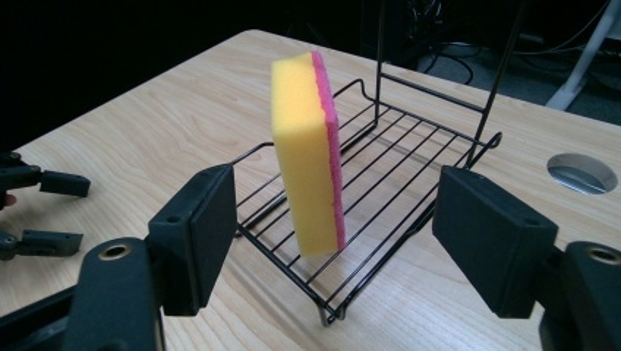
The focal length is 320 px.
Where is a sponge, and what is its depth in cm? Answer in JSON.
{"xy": [303, 154], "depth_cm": 14.6}
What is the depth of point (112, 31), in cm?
71.6
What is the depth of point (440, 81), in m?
0.405
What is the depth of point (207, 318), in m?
0.230
